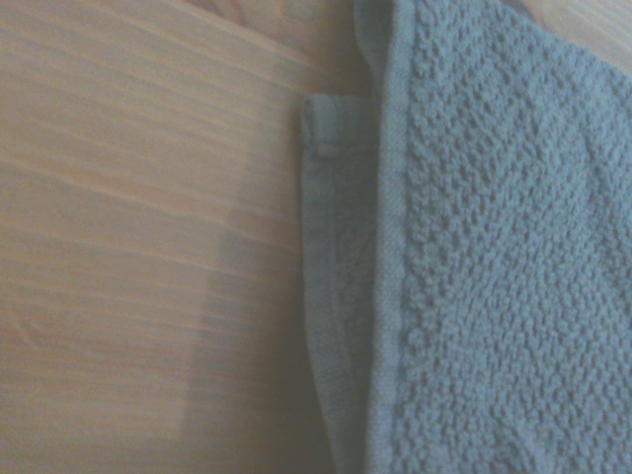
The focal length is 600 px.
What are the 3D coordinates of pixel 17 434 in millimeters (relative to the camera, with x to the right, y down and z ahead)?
(-55, 36, 112)

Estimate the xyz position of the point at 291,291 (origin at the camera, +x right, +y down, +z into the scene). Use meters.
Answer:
(-0.005, 0.012, 0.147)

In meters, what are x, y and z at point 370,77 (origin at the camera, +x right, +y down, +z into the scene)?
(0.016, -0.048, 0.171)

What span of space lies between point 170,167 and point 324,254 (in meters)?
0.04

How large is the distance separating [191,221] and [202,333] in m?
0.03

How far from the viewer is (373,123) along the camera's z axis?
15.7 centimetres

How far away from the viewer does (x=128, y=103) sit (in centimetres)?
13.2

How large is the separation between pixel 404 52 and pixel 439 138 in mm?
23

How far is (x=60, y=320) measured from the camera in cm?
11.9

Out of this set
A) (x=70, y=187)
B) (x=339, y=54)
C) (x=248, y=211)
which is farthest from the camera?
(x=339, y=54)

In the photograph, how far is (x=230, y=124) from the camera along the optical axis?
0.14m

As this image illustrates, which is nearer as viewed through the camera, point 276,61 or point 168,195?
point 168,195

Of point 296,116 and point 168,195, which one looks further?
point 296,116

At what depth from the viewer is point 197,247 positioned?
136 mm

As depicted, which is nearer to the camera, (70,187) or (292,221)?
(70,187)

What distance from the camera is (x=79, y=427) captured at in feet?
0.39

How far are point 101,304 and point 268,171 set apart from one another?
0.168 ft

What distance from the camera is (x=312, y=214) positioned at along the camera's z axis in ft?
0.49

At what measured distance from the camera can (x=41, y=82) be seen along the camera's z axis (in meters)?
0.12

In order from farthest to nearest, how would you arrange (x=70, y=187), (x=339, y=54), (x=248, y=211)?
(x=339, y=54) → (x=248, y=211) → (x=70, y=187)

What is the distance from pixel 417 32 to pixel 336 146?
3.5 cm

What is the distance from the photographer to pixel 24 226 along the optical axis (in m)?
0.12

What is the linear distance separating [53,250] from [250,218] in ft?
0.15
